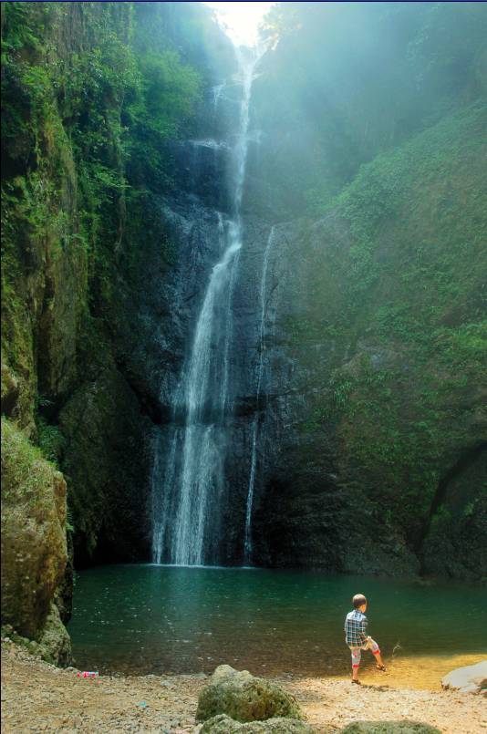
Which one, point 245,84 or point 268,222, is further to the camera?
point 245,84

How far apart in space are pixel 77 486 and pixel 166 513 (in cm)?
283

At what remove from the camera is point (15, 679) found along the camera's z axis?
4.89 meters

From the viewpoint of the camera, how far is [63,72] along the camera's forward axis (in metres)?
12.1

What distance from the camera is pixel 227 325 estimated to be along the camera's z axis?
759 inches

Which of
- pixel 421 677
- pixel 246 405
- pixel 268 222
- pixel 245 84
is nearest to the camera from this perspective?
pixel 421 677

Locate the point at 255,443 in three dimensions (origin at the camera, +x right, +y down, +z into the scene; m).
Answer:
(0.38, 2.39, 17.58)

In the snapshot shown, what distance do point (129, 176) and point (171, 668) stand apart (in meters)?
17.8

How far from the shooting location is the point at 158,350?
1869cm

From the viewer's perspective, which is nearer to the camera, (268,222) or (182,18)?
(268,222)

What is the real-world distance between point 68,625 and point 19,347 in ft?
15.3

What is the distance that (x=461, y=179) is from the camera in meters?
18.1

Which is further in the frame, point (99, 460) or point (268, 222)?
point (268, 222)

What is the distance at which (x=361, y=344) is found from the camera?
17.7m

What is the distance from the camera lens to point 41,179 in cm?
1013

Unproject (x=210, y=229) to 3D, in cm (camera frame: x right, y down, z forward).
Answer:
(-127, -524, 2144)

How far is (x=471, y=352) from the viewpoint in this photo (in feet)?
50.7

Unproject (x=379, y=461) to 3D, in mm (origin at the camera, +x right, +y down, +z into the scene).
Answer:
(3885, 2702, 16062)

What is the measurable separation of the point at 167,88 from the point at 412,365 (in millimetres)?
15883

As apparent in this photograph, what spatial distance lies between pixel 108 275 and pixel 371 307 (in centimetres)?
853

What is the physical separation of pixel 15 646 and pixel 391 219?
17.3 meters

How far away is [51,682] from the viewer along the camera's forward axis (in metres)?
5.18

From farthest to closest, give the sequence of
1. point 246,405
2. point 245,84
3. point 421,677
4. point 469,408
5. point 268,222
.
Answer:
point 245,84 > point 268,222 > point 246,405 > point 469,408 > point 421,677
